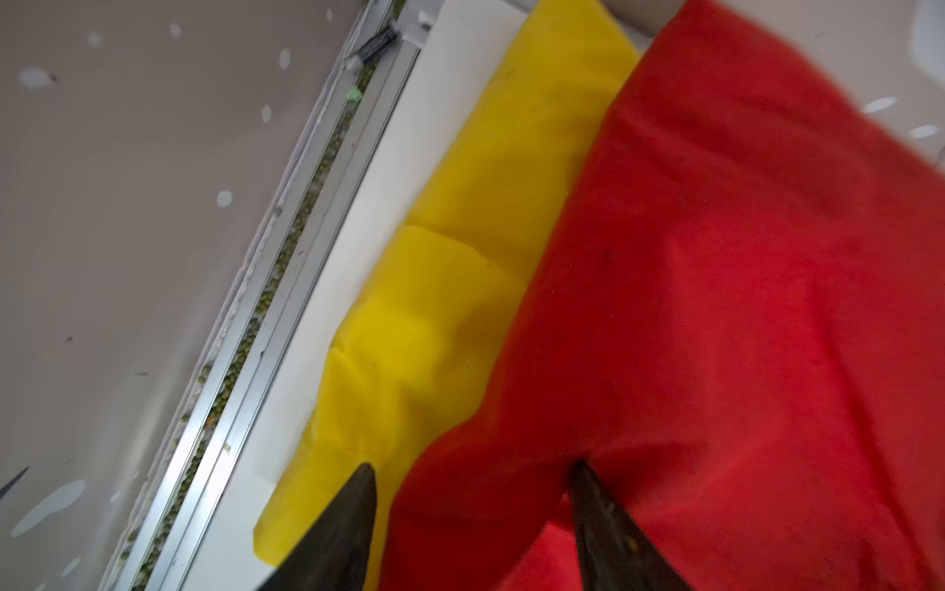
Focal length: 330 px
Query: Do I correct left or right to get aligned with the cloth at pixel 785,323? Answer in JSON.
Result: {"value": "right"}
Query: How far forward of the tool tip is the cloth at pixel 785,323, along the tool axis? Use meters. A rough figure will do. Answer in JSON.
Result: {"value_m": 0.02}
